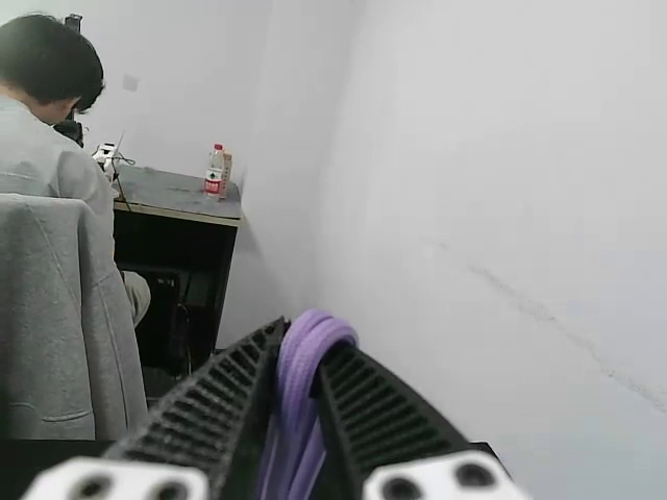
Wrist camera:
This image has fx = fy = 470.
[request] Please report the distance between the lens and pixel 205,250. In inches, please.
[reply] 80 in
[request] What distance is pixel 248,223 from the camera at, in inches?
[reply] 77 in
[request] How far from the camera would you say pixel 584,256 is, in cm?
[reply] 58 cm
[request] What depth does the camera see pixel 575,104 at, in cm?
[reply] 62 cm
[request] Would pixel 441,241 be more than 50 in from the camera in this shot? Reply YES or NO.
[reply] NO
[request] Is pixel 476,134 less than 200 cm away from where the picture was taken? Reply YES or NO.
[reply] YES
